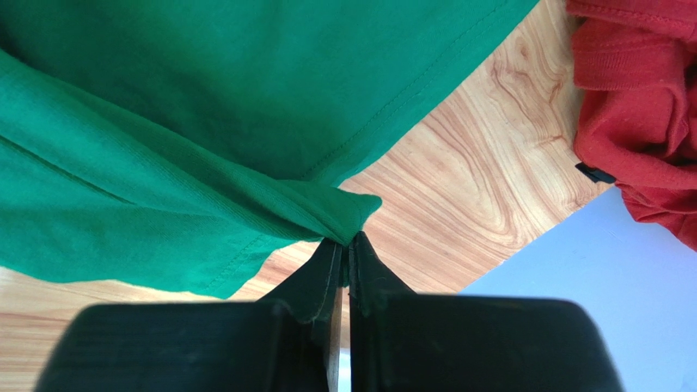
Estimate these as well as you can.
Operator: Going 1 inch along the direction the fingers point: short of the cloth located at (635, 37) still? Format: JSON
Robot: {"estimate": true}
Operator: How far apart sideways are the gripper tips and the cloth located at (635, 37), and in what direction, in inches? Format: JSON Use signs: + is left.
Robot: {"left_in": -4}
